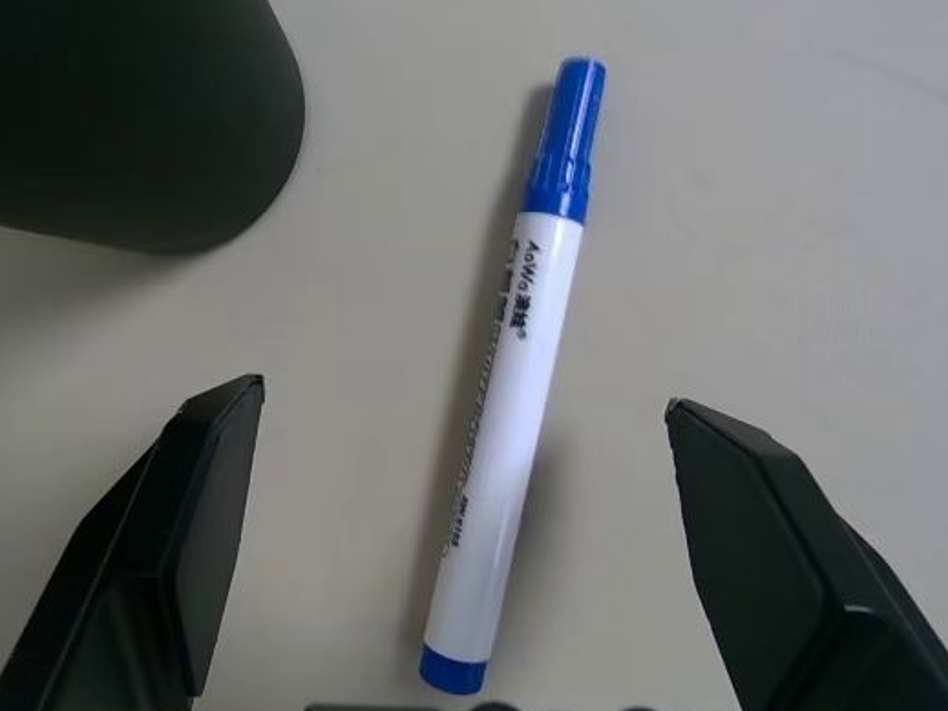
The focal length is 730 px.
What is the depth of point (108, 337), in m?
0.16
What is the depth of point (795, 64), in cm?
14.4
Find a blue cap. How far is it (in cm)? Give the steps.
Position in the image: (565, 145)
Endpoints: (553, 215), (586, 59)
Span in pixels = √((586 − 553)² + (215 − 59)²) = 159 px
Physical span ≈ 3.2 cm
Depth = focal length × physical span ÷ span in pixels = 730 × 3.2 ÷ 159 = 14.7 cm
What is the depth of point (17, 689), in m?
0.07
